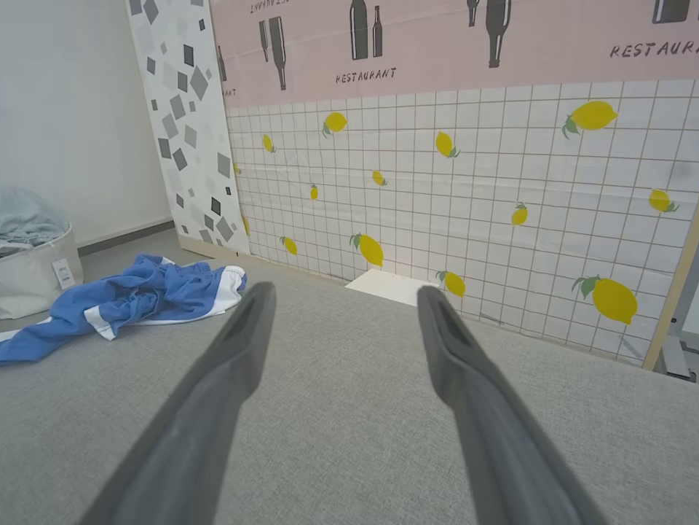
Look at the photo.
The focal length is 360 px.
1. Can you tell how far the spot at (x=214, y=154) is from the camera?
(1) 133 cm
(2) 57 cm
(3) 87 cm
(1)
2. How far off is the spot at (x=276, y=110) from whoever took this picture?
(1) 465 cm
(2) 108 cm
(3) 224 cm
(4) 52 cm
(2)
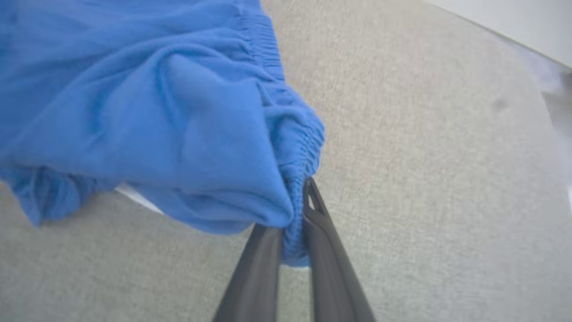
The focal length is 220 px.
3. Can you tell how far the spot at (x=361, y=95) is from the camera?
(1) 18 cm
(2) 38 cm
(1)
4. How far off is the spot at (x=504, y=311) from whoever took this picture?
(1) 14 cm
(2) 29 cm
(1)
